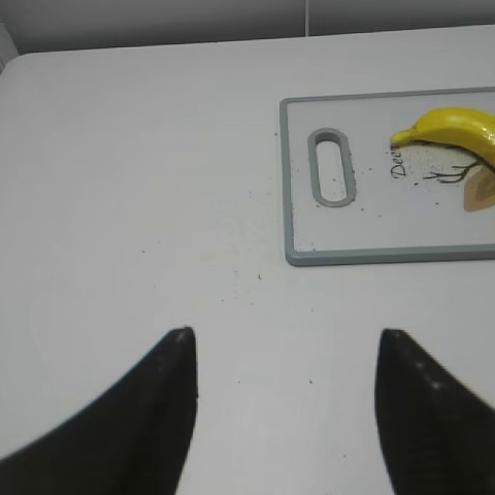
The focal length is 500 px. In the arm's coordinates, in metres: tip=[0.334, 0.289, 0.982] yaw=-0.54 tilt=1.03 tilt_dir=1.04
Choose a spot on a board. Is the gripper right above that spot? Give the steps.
Board: pixel (357, 222)
Spot straight below the gripper: below the picture
Error right in the picture ≈ 0.064 m
Error up in the picture ≈ 0.230 m
Picture right, in the arm's axes = (cos(yaw), sin(yaw)) = (cos(-0.54), sin(-0.54)) = (0.858, -0.514)
Picture up, in the arm's axes = (-sin(yaw), cos(yaw)) = (0.514, 0.858)
Move = error right × picture right + error up × picture up = 0.064 × (0.858, -0.514) + 0.230 × (0.514, 0.858) = (0.173, 0.164) m
Goal = tip + move = (0.334, 0.289) + (0.173, 0.164) = (0.507, 0.453) m
Distance to move = √(0.173² + 0.164²) = 0.238 m
Lined up (within 0.02 m)? 0.238 ≥ 0.02, so no
